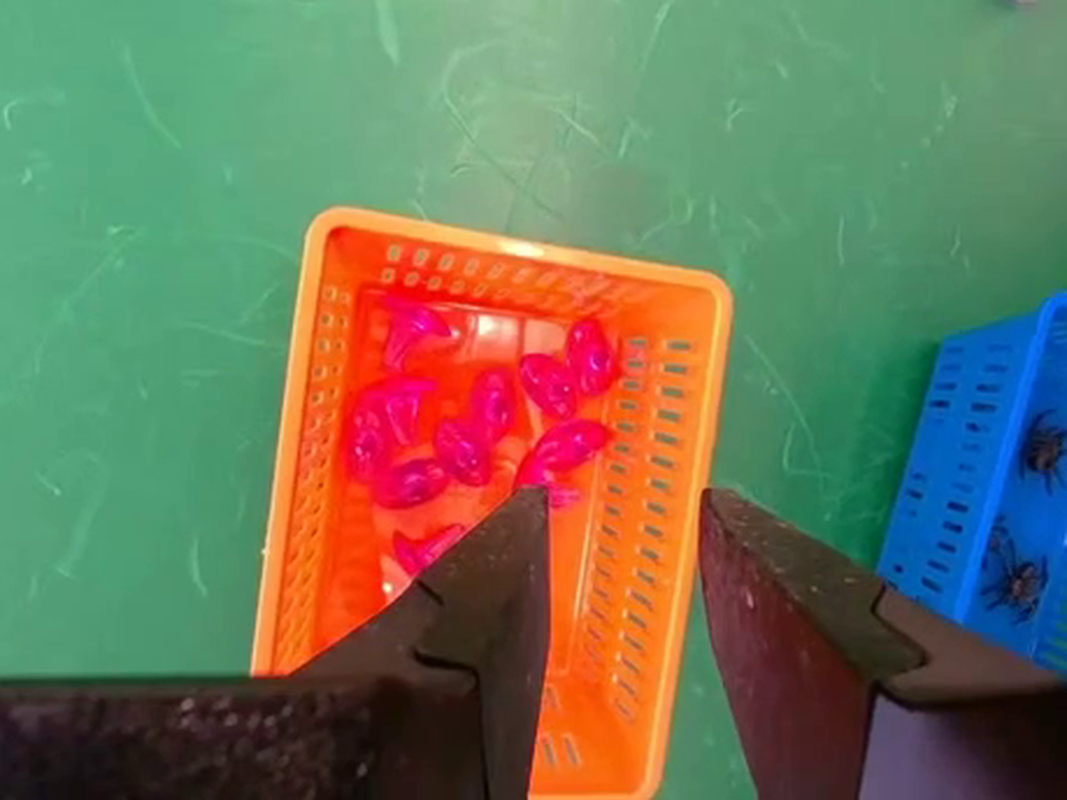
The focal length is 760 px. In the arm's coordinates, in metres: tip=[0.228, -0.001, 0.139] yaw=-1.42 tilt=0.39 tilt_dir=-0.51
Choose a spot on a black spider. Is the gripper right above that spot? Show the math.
Black spider: at (1047, 443)
Going straight down, the gripper lands at: (485, 430)
Gap right in the image ~ 0.231 m
Gap up in the image ~ -0.012 m
Image right, in the arm's axes = (cos(yaw), sin(yaw)) = (cos(-1.42), sin(-1.42)) = (0.150, -0.989)
Image up, in the arm's axes = (-sin(yaw), cos(yaw)) = (0.989, 0.150)
Move = gap right * image right + gap up * image up = 0.231 * (0.150, -0.989) + (-0.012) * (0.989, 0.150) = (0.023, -0.230) m
Goal = tip + move = (0.228, -0.001) + (0.023, -0.230) = (0.251, -0.231) m
Length of the move = sqrt(0.023**2 + (-0.230)**2) = 0.231 m
Lined up (within 0.02 m)? 0.231 >= 0.02, so no
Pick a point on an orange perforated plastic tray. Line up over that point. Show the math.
Orange perforated plastic tray: at (519, 287)
Going straight down, the gripper lands at: (485, 430)
Gap right in the image ~ 0.006 m
Gap up in the image ~ 0.044 m
Image right, in the arm's axes = (cos(yaw), sin(yaw)) = (cos(-1.42), sin(-1.42)) = (0.150, -0.989)
Image up, in the arm's axes = (-sin(yaw), cos(yaw)) = (0.989, 0.150)
Move = gap right * image right + gap up * image up = 0.006 * (0.150, -0.989) + 0.044 * (0.989, 0.150) = (0.044, 0.001) m
Goal = tip + move = (0.228, -0.001) + (0.044, 0.001) = (0.272, 0.000) m
Length of the move = sqrt(0.044**2 + 0.001**2) = 0.044 m
Lined up before moving (within 0.02 m)? 0.044 >= 0.02, so no
